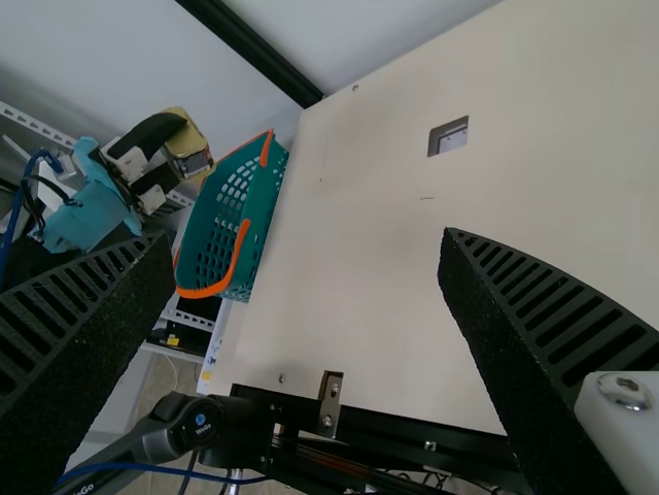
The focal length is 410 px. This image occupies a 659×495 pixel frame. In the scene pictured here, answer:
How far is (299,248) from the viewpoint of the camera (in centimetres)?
72.4

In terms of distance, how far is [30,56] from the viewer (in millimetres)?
991

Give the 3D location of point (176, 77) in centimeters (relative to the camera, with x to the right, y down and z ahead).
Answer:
(-36.8, -40.5, 96.0)

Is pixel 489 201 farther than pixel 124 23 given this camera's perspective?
No

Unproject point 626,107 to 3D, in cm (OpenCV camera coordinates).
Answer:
(30.6, -14.4, 41.3)

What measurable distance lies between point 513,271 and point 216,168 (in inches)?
40.07

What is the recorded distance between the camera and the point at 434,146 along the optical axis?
58.8 cm

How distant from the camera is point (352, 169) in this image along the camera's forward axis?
702 millimetres

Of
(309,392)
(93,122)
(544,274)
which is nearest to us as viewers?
(544,274)

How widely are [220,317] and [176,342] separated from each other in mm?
328

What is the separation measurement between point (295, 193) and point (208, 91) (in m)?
0.400

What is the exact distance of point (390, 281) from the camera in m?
0.546

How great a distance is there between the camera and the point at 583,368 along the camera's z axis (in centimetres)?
6.9

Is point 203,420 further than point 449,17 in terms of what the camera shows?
No

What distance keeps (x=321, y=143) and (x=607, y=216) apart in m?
0.538

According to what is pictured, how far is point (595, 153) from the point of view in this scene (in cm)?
41.8

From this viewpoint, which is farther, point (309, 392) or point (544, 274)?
point (309, 392)

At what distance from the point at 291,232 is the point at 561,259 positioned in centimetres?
47.1

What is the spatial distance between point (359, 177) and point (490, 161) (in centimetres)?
23.0

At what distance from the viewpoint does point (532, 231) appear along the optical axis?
1.422 ft

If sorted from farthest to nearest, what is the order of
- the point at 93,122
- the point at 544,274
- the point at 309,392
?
the point at 93,122 → the point at 309,392 → the point at 544,274

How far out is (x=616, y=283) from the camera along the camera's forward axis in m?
0.360

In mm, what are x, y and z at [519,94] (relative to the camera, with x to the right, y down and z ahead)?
(243, -196, 516)
